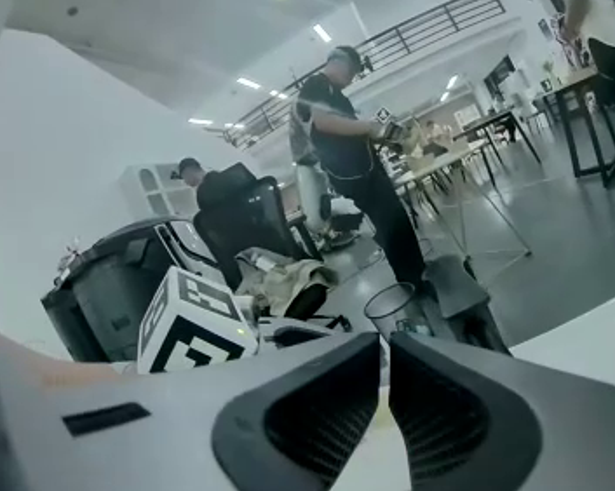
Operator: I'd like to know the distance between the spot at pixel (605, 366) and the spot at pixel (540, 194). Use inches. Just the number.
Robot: 85.3
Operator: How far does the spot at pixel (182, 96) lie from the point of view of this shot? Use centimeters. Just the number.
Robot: 627.7
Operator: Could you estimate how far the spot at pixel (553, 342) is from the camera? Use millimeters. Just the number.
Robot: 224
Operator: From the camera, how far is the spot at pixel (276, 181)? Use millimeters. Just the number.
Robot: 1526
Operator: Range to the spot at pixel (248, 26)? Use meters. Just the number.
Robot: 4.926
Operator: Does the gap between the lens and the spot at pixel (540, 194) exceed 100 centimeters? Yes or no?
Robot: Yes
